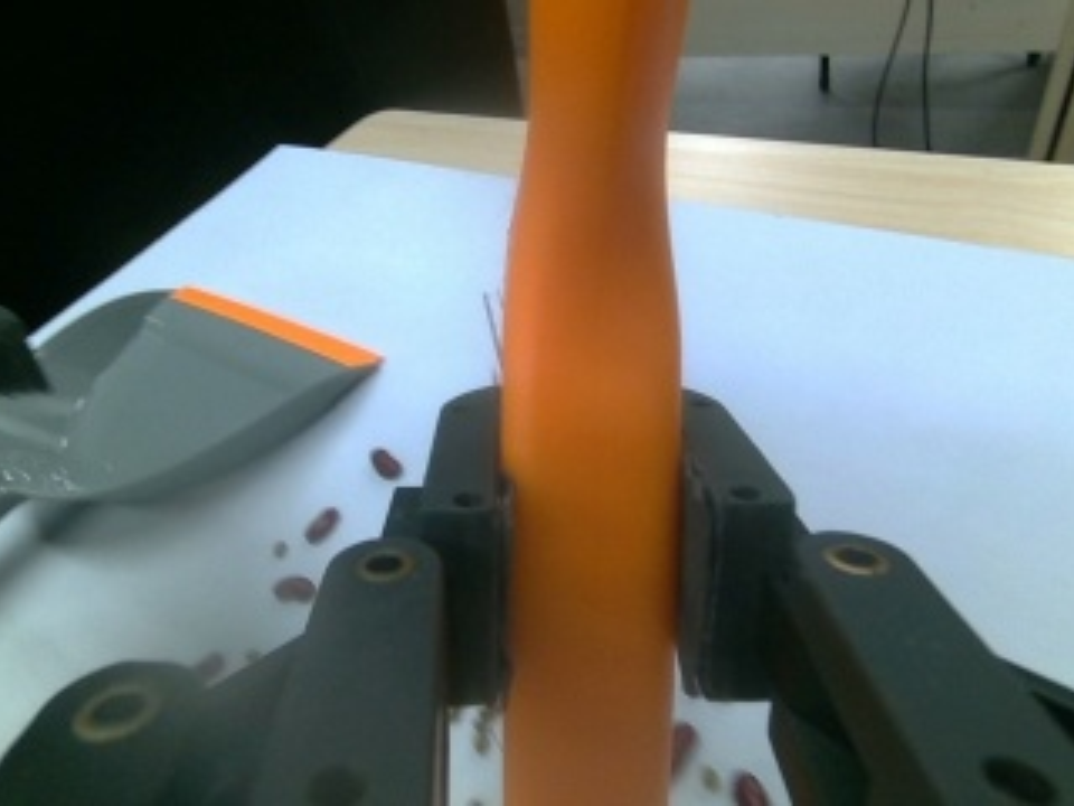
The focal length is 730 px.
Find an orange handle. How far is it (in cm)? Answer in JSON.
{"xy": [592, 414], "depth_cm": 8.2}
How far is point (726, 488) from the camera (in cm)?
7.6
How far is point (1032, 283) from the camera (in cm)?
28.7
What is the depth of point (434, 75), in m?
1.18
